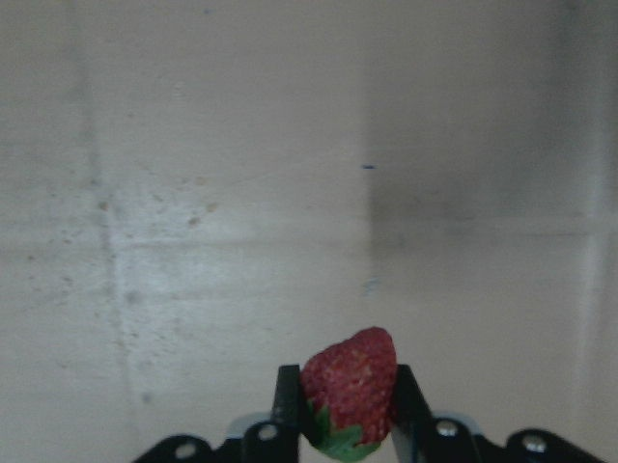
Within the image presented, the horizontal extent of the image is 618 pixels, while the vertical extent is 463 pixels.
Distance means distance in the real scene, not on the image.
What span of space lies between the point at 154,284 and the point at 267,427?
0.458 ft

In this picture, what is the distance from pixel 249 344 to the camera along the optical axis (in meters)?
0.24

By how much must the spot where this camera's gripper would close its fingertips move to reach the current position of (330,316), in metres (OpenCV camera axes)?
(-0.002, -0.014, 0.075)

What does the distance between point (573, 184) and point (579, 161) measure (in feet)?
0.04

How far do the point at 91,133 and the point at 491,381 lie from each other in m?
0.24

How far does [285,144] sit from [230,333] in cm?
10.3

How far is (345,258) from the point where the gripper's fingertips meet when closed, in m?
0.08

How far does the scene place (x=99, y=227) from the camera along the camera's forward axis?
0.23 m

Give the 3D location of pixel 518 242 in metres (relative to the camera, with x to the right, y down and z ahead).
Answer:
(0.104, 0.005, 0.225)

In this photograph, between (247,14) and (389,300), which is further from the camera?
(389,300)

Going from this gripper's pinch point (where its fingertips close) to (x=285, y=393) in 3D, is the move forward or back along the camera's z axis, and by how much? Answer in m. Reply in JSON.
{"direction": "back", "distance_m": 0.024}

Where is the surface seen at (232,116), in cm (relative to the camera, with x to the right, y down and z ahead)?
(-3.7, -5.5, 21.3)

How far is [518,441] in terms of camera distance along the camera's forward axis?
106 mm

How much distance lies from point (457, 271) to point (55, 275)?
207 mm

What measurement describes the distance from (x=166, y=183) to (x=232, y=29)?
0.08m

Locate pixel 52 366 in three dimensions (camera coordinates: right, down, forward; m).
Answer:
(-0.141, 0.073, 0.244)

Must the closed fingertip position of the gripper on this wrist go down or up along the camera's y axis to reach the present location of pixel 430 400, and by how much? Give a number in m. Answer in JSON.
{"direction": "down", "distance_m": 0.034}

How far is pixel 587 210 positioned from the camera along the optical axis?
221mm

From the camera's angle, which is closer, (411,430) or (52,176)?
(411,430)

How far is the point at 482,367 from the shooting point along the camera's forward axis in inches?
9.48

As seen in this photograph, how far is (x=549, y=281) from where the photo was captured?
9.03 inches

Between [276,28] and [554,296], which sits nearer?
[276,28]

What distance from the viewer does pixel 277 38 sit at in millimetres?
205

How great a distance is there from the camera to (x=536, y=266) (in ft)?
0.75

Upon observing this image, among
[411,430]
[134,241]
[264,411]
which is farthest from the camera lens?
[264,411]

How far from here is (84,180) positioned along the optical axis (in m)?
0.22

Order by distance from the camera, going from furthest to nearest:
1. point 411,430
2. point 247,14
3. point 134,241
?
point 134,241 → point 247,14 → point 411,430
